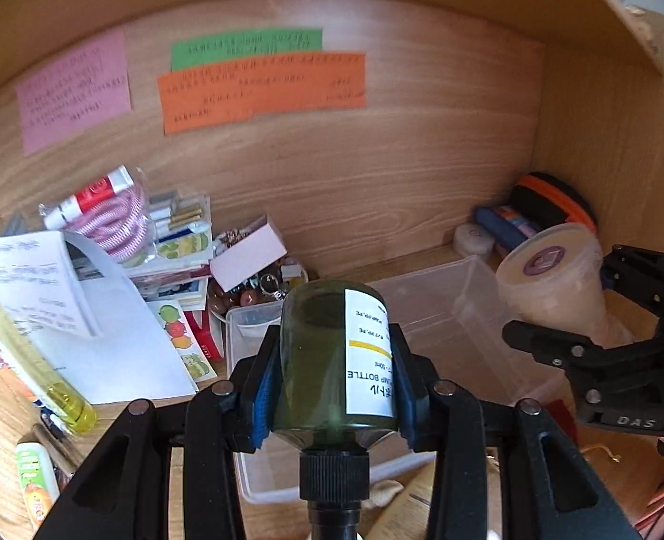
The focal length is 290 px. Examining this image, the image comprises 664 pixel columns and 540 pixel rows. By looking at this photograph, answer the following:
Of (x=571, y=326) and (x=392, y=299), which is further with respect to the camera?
(x=392, y=299)

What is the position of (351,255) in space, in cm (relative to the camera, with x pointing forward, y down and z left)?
(38.4, -2.0, -2.5)

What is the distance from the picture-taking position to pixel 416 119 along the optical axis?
0.983 feet

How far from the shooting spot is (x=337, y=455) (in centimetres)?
6.9

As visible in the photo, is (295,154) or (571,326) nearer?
(571,326)

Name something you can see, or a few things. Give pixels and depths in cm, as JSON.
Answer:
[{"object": "green pump bottle", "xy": [333, 363], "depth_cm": 7.8}]

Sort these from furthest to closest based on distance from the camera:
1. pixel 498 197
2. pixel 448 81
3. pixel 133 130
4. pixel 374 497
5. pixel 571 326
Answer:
pixel 498 197
pixel 448 81
pixel 133 130
pixel 374 497
pixel 571 326

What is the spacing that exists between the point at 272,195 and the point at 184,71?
0.163 metres

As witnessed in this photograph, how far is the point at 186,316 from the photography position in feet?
0.726

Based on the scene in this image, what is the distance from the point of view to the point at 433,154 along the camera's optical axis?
335 millimetres

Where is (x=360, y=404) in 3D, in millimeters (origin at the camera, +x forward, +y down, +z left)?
(71, 36, -8)

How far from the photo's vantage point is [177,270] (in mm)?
195

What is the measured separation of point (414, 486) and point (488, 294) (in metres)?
0.196

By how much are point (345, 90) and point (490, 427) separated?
0.299m

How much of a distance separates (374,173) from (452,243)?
19.0 cm

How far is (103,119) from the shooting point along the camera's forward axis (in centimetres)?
18.6

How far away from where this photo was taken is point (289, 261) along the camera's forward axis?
0.312 meters

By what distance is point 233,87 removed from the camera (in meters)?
0.222
